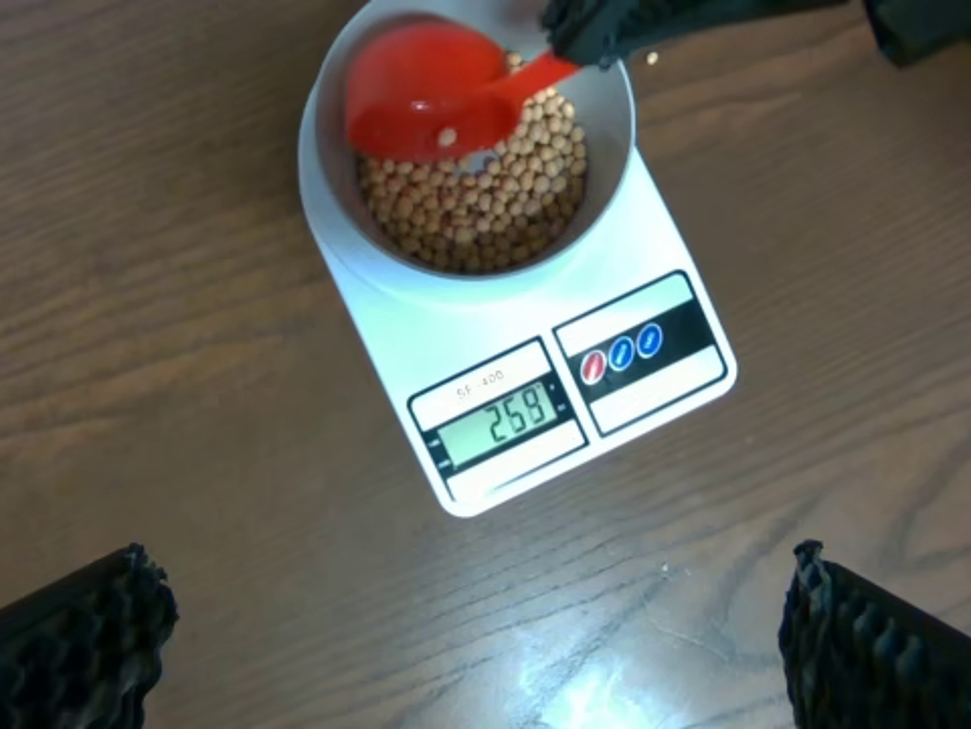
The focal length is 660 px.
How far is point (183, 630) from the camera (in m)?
0.307
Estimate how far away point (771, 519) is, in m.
0.315
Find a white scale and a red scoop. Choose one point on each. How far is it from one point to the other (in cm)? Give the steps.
White scale: at (543, 361), depth ≈ 29.8 cm
Red scoop: at (433, 92), depth ≈ 22.0 cm
Offset in the image plane ≈ 10.0 cm
Depth offset = 29.8 - 22.0 = 7.8 cm
Straight-line distance = √(offset in the image plane² + depth offset²) = √(10.0² + 7.8²) = 12.7 cm
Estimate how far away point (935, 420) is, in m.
0.320
